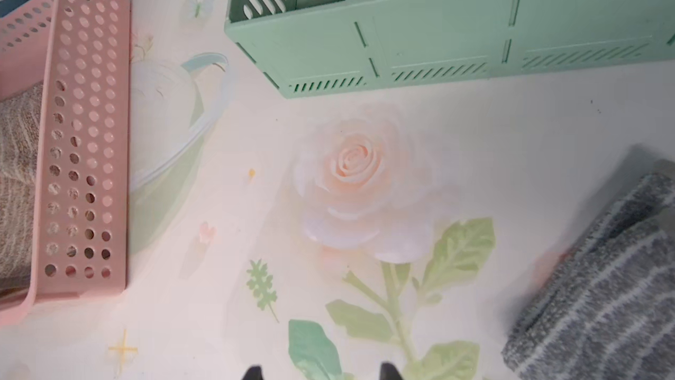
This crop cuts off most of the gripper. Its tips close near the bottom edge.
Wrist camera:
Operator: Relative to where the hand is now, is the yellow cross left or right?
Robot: left
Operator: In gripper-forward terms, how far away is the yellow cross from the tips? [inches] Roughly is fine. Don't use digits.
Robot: six inches
